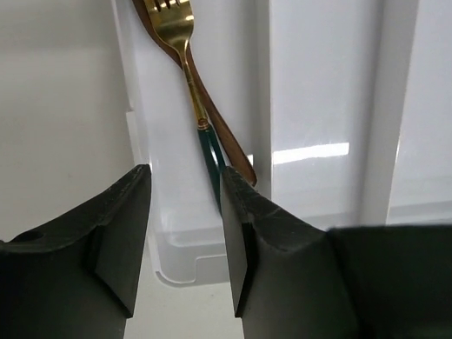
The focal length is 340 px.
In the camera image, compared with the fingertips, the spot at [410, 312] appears lower.
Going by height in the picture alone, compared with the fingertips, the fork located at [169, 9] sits higher.
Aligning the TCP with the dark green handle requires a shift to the right.
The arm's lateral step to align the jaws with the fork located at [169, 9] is 0.9 centimeters to the left.
